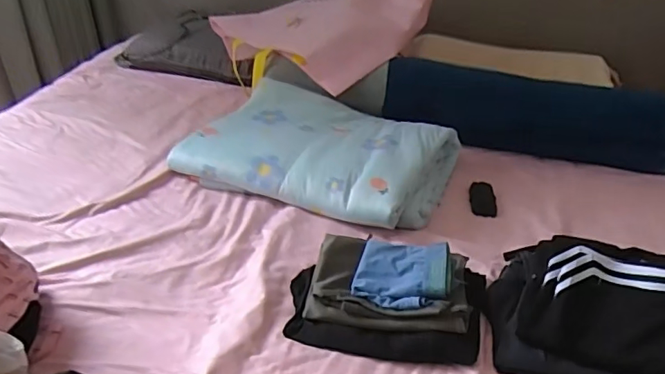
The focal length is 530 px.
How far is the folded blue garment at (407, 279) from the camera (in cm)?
80.5
